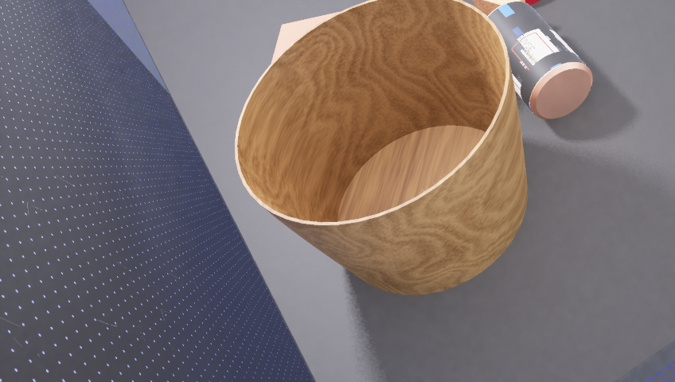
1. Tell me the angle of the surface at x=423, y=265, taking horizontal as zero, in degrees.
80
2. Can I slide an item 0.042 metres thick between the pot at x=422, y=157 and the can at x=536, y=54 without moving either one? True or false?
False.
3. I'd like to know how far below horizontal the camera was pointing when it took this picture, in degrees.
46
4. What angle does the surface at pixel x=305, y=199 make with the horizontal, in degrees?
80
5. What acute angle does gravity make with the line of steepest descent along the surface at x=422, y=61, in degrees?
9
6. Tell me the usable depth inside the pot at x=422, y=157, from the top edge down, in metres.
0.161
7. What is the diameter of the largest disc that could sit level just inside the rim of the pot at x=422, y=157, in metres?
0.244
